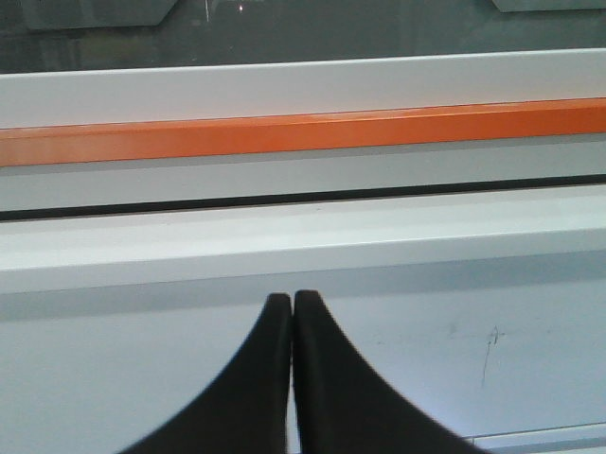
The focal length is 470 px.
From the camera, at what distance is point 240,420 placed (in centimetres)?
6.5

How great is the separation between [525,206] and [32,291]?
0.359 m

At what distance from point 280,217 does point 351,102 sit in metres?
0.099

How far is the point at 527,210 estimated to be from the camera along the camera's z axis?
34.8 cm

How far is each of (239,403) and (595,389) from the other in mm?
458

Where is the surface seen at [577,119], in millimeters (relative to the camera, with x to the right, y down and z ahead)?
(207, -63, 339)

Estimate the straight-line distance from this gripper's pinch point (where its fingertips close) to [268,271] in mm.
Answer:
205

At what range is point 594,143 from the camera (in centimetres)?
36.4

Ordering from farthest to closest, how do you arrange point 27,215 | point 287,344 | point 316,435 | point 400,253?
point 27,215 → point 400,253 → point 287,344 → point 316,435

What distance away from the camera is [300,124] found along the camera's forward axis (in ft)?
1.063

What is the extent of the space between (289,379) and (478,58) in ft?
1.032

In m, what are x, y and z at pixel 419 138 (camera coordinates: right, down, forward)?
(0.092, -0.048, 0.335)

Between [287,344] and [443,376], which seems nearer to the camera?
[287,344]

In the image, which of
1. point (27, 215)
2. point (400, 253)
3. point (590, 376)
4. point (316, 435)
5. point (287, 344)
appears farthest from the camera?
point (590, 376)

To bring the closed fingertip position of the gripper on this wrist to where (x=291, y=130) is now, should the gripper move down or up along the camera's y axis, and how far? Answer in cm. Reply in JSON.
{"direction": "up", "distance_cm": 8.3}

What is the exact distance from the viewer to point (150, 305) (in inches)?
13.28

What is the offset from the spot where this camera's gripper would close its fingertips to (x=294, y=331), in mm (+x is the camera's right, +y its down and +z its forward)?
(0, -4, -25)

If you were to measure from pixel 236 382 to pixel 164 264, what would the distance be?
25.4 cm

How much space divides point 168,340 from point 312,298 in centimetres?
27.3

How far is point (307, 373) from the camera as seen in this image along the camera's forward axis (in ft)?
0.271

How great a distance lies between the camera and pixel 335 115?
13.26 inches

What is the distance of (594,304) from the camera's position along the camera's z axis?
1.223 feet

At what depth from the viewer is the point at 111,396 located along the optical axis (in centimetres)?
37.0

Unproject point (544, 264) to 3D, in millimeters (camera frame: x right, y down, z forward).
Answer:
(191, 44, 353)

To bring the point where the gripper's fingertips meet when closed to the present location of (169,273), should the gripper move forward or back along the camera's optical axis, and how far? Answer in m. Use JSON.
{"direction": "forward", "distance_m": 0.202}

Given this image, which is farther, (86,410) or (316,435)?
(86,410)

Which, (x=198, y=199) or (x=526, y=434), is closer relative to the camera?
(x=198, y=199)
